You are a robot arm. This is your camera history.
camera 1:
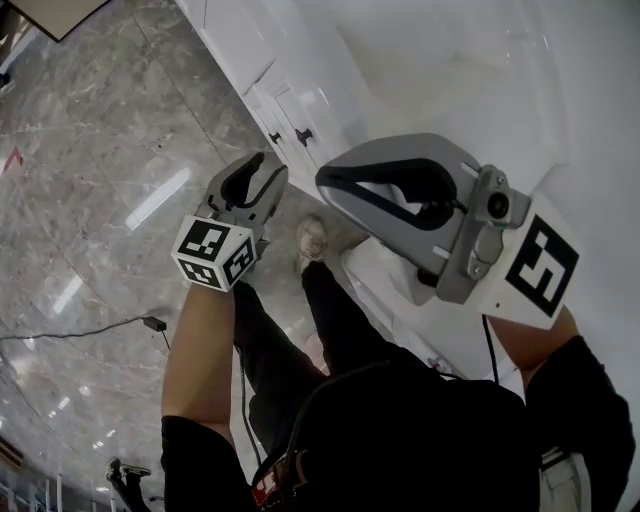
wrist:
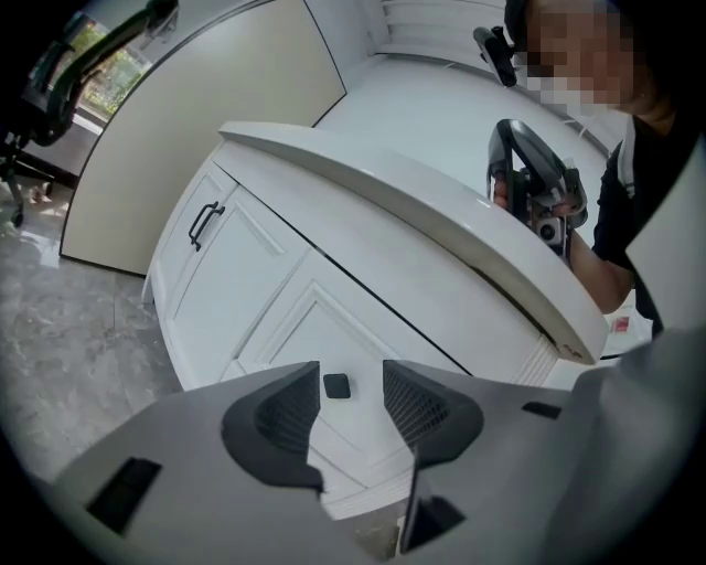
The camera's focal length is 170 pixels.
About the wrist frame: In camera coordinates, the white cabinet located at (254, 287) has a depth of twenty-four centimetres.
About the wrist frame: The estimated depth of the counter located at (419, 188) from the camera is fifteen centimetres.
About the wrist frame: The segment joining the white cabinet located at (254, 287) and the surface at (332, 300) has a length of fourteen centimetres.
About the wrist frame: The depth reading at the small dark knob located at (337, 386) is seventeen centimetres.
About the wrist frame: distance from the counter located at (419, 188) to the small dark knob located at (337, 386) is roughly twenty-four centimetres
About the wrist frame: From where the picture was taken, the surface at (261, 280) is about twenty-four centimetres away.
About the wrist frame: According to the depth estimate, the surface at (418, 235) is twenty centimetres from the camera.
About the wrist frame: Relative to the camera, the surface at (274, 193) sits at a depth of twenty-seven centimetres.
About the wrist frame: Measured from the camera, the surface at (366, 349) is eighteen centimetres away.
